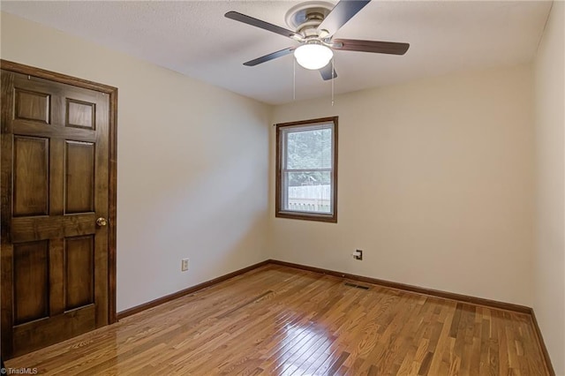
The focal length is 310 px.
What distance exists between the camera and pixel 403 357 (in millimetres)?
2225

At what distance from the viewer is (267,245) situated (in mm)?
4758

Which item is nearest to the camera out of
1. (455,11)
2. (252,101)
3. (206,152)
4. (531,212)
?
(455,11)

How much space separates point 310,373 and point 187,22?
2.61 m

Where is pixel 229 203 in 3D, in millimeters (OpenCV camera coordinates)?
(-687, 202, 4039)

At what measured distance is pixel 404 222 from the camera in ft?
11.9

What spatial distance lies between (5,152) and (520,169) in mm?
4289

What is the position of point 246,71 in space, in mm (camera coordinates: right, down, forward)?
(-378, -1236, 3262)

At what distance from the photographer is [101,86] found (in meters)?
2.68

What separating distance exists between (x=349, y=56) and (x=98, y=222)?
8.82ft

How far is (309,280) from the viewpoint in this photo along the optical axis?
398cm

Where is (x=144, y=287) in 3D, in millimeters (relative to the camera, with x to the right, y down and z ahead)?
(-1359, 977, 3037)

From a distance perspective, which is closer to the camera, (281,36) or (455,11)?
(455,11)

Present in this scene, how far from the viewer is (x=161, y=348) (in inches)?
92.5

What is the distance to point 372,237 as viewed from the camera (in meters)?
3.85

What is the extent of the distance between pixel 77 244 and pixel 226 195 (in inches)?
69.7

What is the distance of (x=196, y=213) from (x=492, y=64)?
3.43 m

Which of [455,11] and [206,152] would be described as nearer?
[455,11]

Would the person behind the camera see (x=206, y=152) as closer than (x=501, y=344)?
No

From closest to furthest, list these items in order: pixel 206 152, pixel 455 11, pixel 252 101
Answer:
pixel 455 11
pixel 206 152
pixel 252 101

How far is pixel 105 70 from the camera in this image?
2.71 metres

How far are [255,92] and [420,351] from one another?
331 cm

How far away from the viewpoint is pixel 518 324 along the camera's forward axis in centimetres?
275
